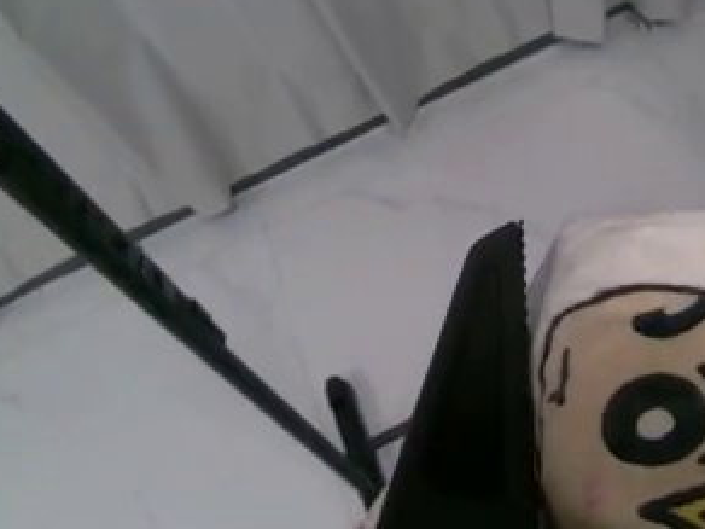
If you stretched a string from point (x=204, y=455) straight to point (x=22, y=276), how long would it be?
~57 centimetres.
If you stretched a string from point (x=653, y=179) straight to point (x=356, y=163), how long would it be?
~55 centimetres.
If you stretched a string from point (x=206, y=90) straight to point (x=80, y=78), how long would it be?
~20 centimetres.
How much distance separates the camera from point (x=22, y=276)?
~158 centimetres.
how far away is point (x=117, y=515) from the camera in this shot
~126 centimetres.
